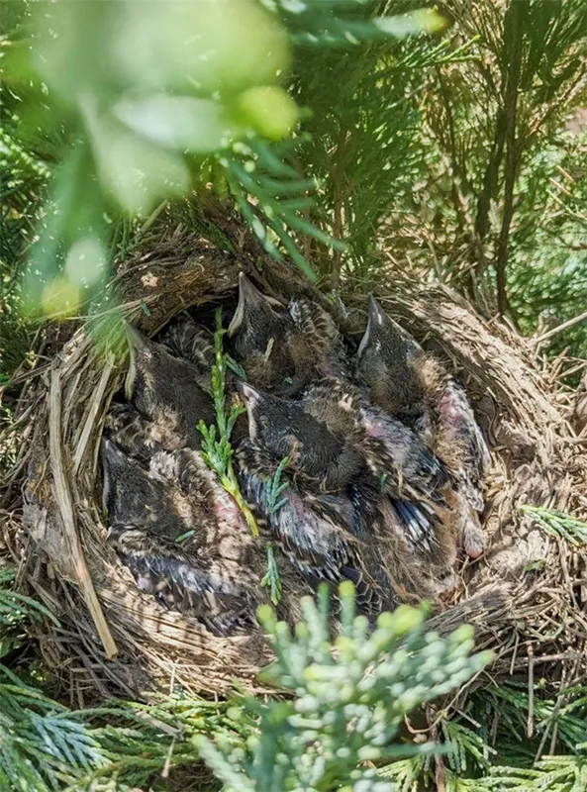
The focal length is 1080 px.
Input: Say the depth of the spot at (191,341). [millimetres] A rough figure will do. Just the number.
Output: 315
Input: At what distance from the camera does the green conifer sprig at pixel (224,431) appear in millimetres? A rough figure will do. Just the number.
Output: 294
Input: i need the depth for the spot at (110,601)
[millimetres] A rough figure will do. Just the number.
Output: 258
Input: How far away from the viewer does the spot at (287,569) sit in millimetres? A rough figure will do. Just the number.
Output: 281
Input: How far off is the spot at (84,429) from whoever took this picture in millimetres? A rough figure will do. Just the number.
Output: 284
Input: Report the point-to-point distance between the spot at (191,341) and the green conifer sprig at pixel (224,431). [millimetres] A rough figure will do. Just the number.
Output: 35
